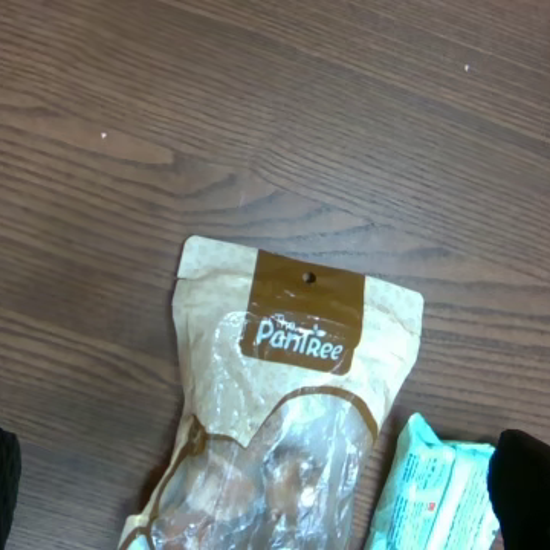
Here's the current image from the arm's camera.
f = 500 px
<question>What left-right and up-down translation of the end effector aligns it with the teal packet, leaving depth alone, in centimetres? Return JSON. Positive means right and down.</question>
<answer>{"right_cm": 11.0, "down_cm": 18.2}</answer>
<question>Find: distance between gripper tips and the PanTree snack pouch at column 300, row 330. Measure in centimetres. Return JSON.</question>
<answer>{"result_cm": 19.1}</answer>
<question>Range to the teal packet, in centimetres? Return JSON.</question>
<answer>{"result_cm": 28.9}</answer>
